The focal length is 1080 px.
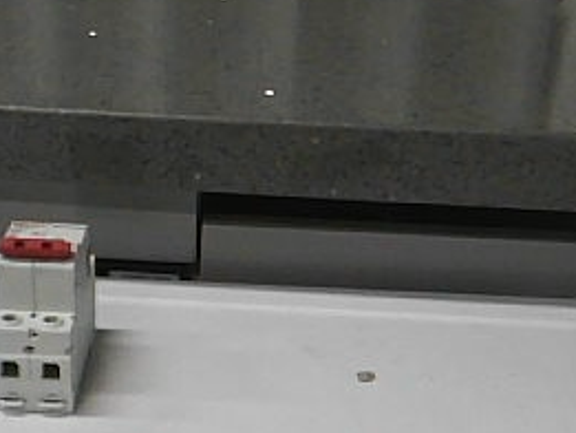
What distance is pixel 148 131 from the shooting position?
547 mm

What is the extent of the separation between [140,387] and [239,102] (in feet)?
0.543

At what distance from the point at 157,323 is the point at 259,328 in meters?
0.052

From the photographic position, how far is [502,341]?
1.821ft

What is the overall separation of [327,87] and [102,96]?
125 millimetres

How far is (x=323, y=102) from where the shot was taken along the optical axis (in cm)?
58.1

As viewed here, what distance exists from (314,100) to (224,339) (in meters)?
0.138

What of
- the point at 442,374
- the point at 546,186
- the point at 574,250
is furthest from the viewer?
the point at 574,250

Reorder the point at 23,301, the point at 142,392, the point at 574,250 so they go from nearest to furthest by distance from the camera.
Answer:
the point at 23,301
the point at 142,392
the point at 574,250

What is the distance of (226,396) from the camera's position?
489 mm

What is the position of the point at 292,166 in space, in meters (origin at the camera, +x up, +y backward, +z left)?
(0.025, -0.554, -0.002)

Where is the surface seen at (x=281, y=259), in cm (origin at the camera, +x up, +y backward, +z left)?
(-2.3, -59.3, 0.4)

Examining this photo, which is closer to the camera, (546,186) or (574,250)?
(546,186)

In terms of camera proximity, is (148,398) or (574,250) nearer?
(148,398)

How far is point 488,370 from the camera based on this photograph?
0.529m

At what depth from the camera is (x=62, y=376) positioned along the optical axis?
0.456m

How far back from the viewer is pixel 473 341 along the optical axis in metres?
0.553

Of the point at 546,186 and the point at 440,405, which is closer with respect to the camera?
the point at 440,405

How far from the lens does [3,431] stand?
1.478 feet

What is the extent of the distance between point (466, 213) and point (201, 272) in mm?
146

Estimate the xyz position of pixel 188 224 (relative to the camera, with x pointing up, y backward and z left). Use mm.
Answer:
(-4, -584, 53)

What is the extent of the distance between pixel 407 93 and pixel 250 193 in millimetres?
108

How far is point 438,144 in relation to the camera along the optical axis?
548mm
